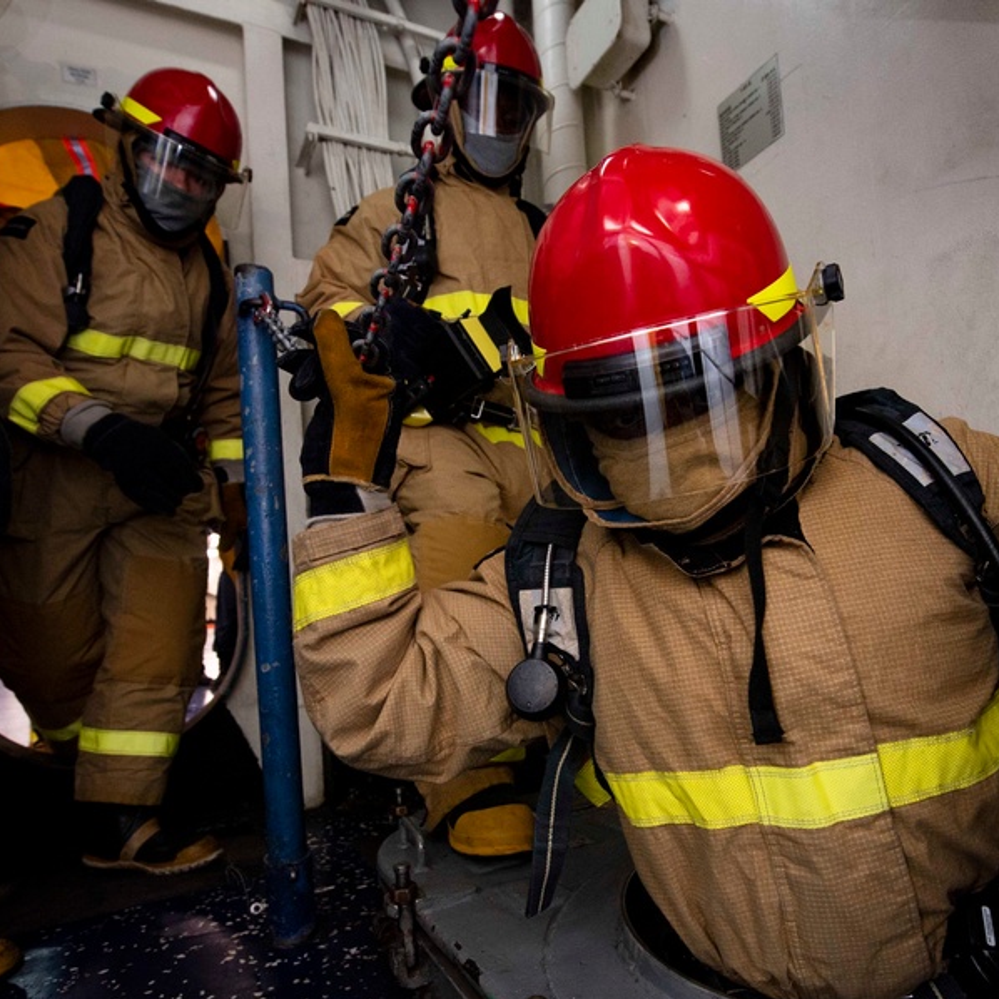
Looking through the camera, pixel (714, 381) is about 36in away.
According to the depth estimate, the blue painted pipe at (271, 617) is 55in from the camera.
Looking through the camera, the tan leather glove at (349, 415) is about 42in away.
